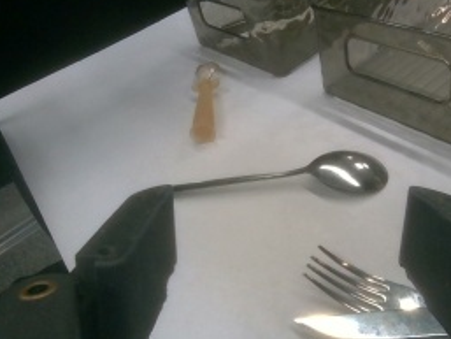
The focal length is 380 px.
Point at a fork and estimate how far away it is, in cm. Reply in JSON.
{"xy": [364, 292], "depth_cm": 19.9}
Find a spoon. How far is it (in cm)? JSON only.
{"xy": [351, 171], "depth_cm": 25.5}
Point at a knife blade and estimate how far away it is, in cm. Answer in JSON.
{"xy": [386, 324], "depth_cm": 18.2}
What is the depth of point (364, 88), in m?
0.289
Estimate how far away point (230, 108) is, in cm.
34.9
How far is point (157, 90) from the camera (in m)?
0.401
